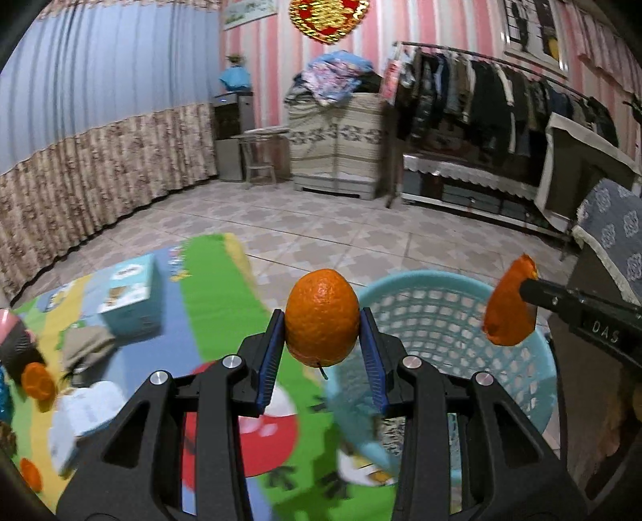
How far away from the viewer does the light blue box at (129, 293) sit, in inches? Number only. 8.5
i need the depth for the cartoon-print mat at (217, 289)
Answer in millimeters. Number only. 297
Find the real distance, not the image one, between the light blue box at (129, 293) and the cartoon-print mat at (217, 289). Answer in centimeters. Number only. 11.7
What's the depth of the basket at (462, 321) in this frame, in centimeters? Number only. 29.3
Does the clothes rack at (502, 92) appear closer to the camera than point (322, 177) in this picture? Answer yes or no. yes
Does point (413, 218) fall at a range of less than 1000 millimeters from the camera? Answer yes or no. no
